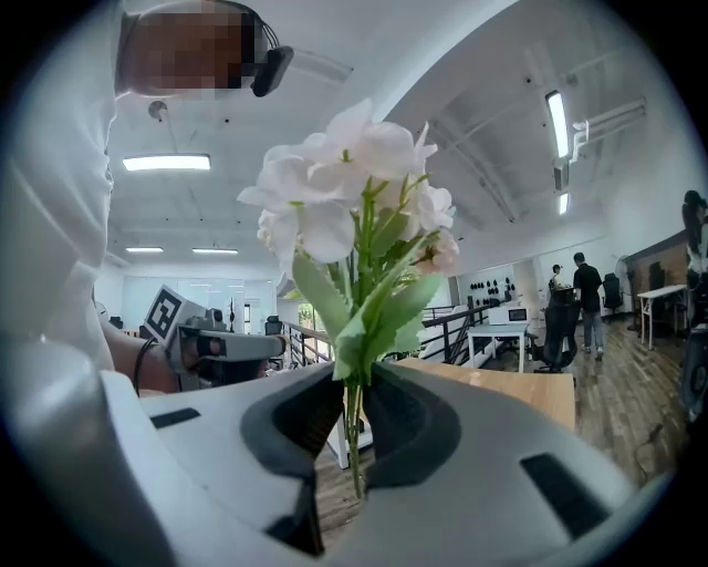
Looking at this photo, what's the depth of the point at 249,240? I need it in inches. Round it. 193
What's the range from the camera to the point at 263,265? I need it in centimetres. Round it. 512
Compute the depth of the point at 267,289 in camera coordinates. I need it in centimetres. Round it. 532
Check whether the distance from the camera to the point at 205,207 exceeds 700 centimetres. no
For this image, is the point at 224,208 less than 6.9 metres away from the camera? yes
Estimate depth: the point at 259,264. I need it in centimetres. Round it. 506
